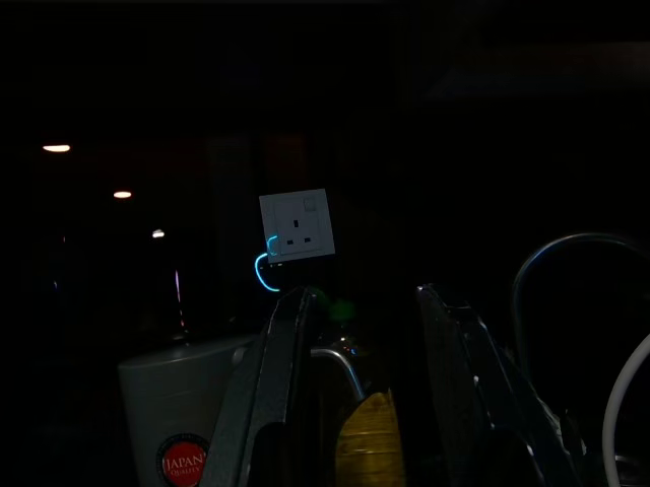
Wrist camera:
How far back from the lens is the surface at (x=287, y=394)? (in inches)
2.7 in
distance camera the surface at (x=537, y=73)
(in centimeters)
53.0 cm
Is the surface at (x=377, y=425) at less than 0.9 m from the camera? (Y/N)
Y
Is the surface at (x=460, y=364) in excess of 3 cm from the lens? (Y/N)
Y
